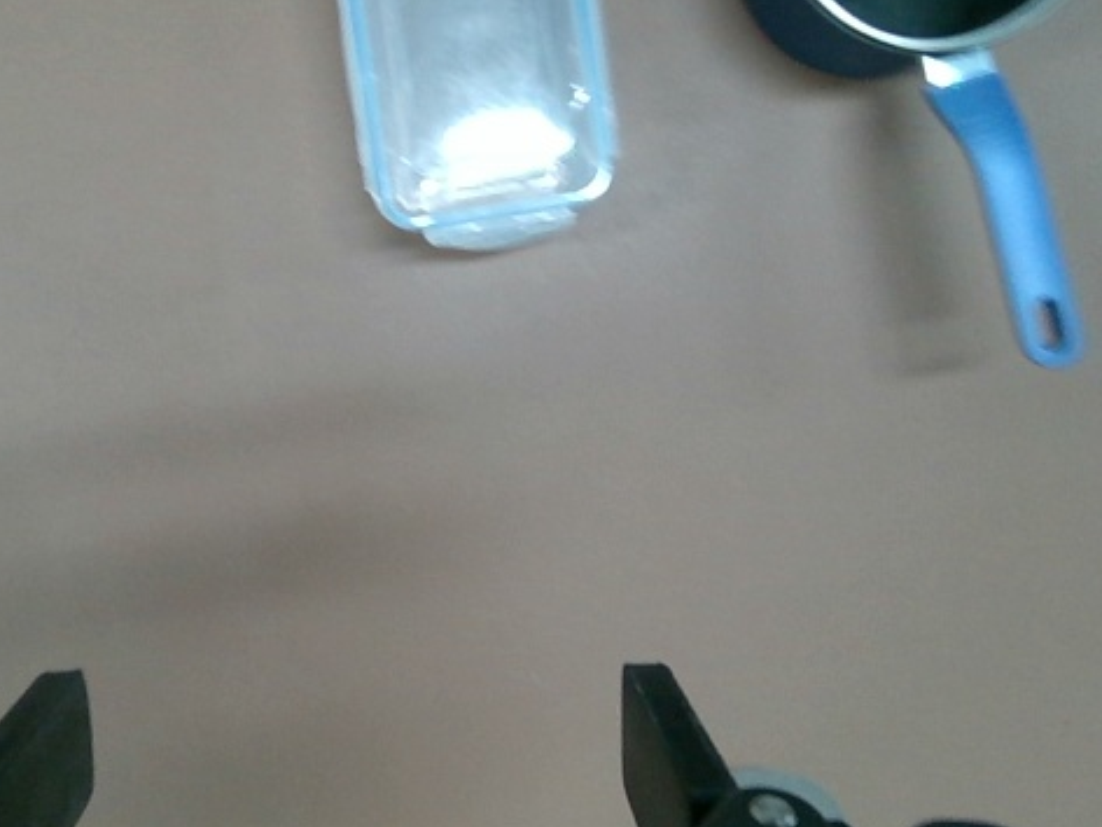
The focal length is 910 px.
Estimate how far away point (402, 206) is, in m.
0.53
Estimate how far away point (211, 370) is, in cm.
59.4
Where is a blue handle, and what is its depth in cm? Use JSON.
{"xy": [967, 92], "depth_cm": 48.8}
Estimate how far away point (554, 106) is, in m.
0.53
